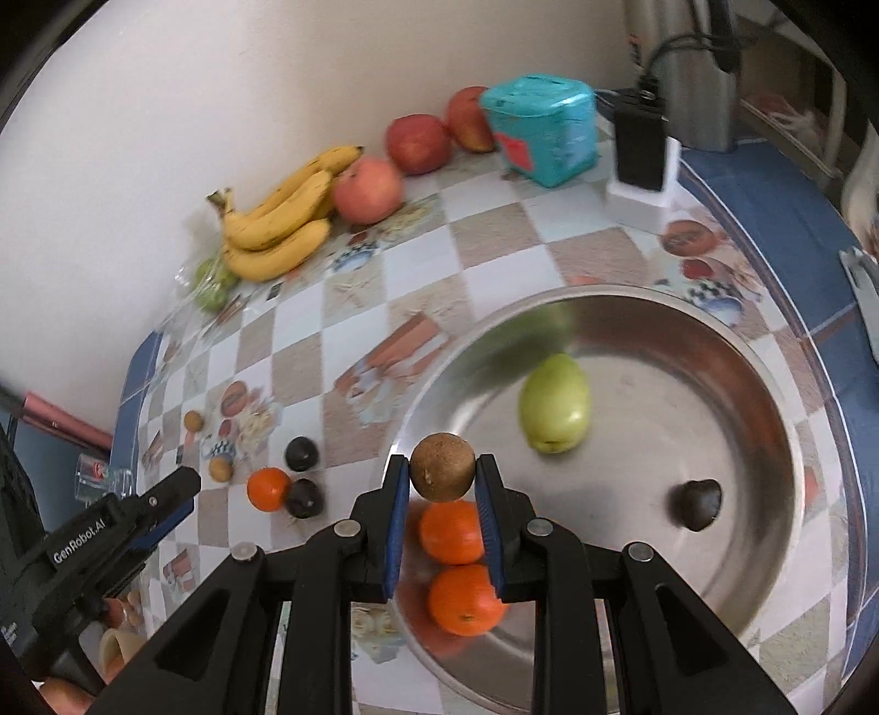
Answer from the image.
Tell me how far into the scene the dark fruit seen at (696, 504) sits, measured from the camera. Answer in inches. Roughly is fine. Looks like 5 in.
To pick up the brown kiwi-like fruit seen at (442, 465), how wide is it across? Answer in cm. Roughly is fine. About 2 cm.
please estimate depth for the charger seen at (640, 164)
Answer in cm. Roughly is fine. Roughly 16 cm from the viewpoint.
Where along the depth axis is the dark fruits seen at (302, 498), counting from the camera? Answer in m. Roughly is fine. Estimated at 0.21 m.
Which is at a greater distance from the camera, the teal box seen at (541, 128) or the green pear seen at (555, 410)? The more distant is the teal box.
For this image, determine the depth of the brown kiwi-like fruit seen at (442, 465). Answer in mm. It's 110 mm away.
